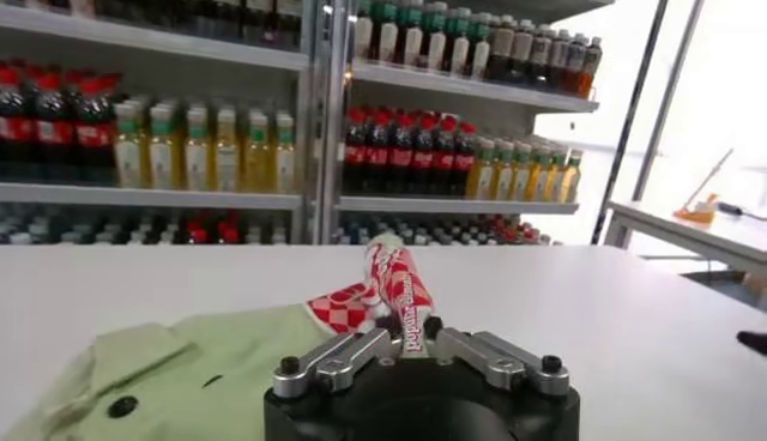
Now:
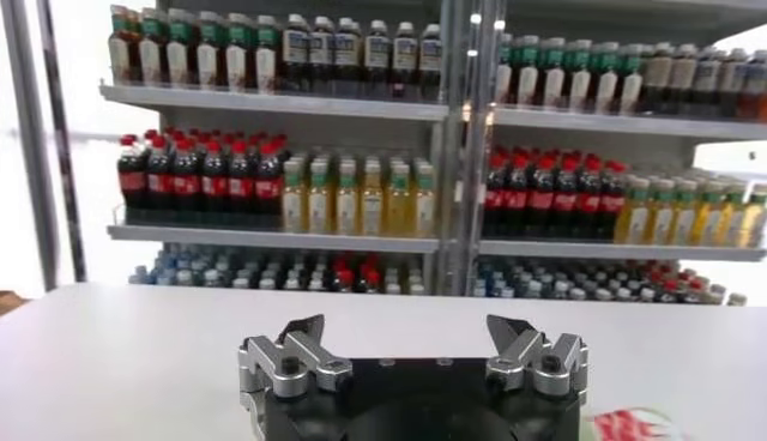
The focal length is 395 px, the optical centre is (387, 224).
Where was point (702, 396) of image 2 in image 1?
[502, 315]
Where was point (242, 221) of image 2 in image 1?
[62, 174]
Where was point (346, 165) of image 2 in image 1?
[196, 113]
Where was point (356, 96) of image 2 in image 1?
[204, 34]
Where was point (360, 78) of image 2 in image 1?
[209, 14]
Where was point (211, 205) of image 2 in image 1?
[14, 153]
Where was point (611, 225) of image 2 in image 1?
[463, 183]
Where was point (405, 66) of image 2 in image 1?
[260, 7]
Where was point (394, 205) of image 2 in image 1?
[252, 159]
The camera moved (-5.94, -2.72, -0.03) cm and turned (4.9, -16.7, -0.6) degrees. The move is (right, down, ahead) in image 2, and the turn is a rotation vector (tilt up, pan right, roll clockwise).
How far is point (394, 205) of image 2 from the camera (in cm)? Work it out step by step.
Match in image 1: (252, 159)
Lens distortion: small
Without the rotation = (252, 159) rotated by (-4.9, 16.7, 0.6) degrees = (373, 195)
Parallax in x = 373 - 394 = -21 px
Pixels from centre = 373 - 387 = -14 px
Depth = (focal length * move right - pixels from centre * move ahead) / parallax = (395 * (-5.94) - (-14) * (-0.03)) / (-21) = (-2346.3 - 0.42) / (-21) = -2346.72 / (-21) = 111.7 cm
